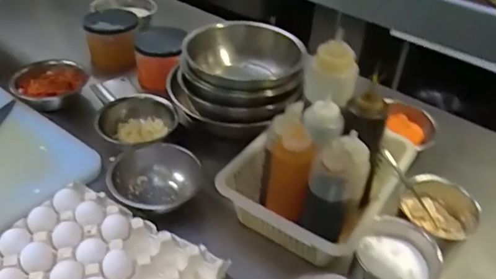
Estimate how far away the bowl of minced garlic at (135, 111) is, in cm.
91.4
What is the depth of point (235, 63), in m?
0.891
